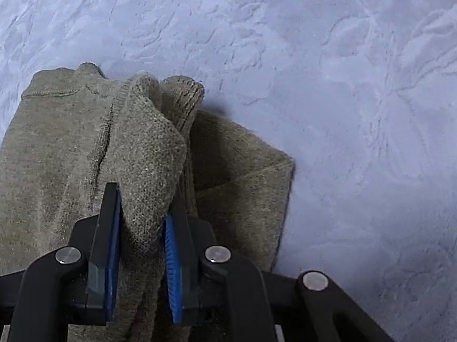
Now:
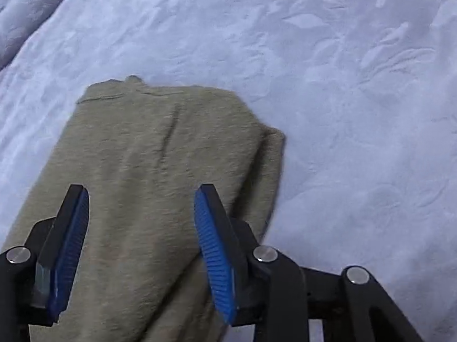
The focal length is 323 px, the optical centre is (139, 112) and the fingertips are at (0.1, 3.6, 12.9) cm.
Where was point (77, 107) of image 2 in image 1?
[22, 103]
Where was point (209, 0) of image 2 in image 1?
out of view
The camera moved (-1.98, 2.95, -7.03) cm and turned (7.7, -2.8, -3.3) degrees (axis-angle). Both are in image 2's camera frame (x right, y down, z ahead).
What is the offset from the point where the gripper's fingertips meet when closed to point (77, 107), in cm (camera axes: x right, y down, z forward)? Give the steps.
Match in image 1: (22, 103)
Lens distortion: too large to triangulate
Estimated depth ≈ 33.8 cm
Right of the camera = (x − centre x) × depth / focal length = (77 − 139) × 33.8 / 323 = -6.5 cm
Down from the camera = (y − centre y) × depth / focal length = (107 − 112) × 33.8 / 323 = -0.5 cm
From the fingertips = (right, down, depth) − fingertips = (-6.5, -0.5, 33.8) − (0.1, 3.6, 12.9) = (-6.6, -4.1, 20.9) cm
If I closed now, would that point be between the fingertips? no
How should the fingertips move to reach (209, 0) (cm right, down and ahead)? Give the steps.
Match in image 1: out of view, so can't triangulate
Estimated depth ≈ 29.5 cm
Right of the camera ≈ 6.8 cm
Down from the camera ≈ -10.9 cm
From the fingertips = (right, down, depth) − fingertips = (6.8, -10.9, 29.5) − (0.1, 3.6, 12.9) = (6.7, -14.5, 16.6) cm
If I closed now, would that point be between the fingertips? no
